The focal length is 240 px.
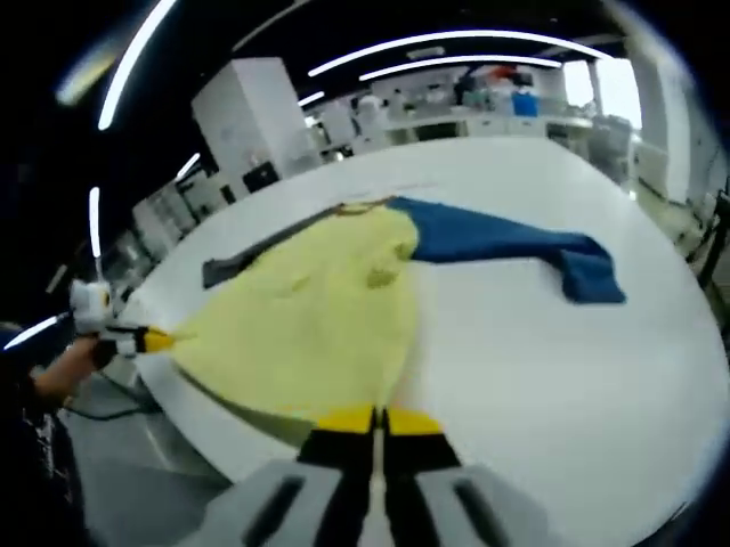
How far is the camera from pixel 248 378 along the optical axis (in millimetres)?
201

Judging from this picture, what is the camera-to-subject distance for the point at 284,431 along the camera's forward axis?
0.167 metres

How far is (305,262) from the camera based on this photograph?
35.1cm

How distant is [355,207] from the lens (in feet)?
1.509

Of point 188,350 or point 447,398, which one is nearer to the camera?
point 447,398

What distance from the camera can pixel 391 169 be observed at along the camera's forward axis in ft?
2.119

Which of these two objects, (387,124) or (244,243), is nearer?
(244,243)

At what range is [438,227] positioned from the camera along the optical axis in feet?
1.031

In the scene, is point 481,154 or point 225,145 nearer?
point 481,154

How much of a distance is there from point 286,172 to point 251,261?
8.516 feet

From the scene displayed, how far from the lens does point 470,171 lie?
472 millimetres

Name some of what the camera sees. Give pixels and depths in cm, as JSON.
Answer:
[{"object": "grey sleeve", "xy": [245, 260], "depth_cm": 45.4}, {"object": "counter", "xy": [570, 388], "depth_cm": 12.2}, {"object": "blue sleeve", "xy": [513, 245], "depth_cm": 23.5}]

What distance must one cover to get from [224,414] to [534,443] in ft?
0.912

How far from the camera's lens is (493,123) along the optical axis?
1.584 meters

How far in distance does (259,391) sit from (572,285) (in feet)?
1.035

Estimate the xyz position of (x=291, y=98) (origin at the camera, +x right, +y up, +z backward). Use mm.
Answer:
(-1145, 2739, -2330)

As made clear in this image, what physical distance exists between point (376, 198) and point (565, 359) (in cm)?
44.8

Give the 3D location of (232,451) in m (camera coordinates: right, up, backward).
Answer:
(-0.134, -0.147, -0.161)
